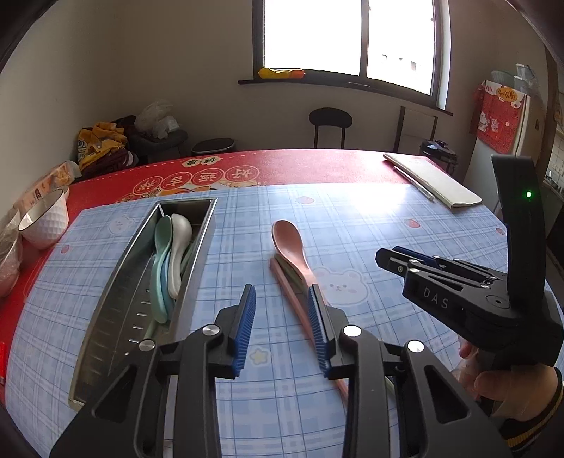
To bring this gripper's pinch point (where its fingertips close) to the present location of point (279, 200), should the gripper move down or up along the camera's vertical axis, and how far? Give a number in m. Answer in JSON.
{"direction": "up", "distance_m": 0.090}

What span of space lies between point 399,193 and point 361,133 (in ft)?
3.411

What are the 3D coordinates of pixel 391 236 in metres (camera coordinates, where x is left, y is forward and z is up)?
(-0.157, 0.280, -0.003)

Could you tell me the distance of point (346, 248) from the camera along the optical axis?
0.263m

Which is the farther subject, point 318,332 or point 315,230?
point 315,230

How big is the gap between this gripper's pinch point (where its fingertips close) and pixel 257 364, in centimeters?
8.0

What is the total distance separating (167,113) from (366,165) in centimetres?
96.4

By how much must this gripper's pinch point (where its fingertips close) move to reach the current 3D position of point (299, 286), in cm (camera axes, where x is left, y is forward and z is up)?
(-2.0, 8.3, -1.8)

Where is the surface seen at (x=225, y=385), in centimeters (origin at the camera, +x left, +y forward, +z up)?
(4.4, 14.0, -12.2)

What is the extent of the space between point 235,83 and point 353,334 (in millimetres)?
1252

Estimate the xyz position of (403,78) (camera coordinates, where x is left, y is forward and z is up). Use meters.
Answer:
(-0.899, 1.087, 1.138)

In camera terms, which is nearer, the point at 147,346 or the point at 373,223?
the point at 147,346

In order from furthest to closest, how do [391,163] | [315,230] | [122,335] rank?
[391,163], [315,230], [122,335]

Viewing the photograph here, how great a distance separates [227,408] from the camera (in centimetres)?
12.5

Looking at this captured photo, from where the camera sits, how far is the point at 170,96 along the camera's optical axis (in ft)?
3.008

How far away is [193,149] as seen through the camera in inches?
39.63

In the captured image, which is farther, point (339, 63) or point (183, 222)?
point (339, 63)

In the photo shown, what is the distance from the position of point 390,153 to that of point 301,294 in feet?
1.616

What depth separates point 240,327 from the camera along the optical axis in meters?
0.082

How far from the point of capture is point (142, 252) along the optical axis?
0.230 m

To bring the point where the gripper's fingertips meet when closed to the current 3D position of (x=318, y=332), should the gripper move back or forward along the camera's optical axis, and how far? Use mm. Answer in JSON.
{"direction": "back", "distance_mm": 49}

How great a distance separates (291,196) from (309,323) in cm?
22.7

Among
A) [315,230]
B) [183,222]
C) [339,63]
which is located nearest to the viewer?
[183,222]

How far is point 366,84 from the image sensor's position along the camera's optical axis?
109.3 centimetres

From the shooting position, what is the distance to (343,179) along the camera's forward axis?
41.6 centimetres

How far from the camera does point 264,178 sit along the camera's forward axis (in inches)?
16.27

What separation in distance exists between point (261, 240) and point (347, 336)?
210 mm
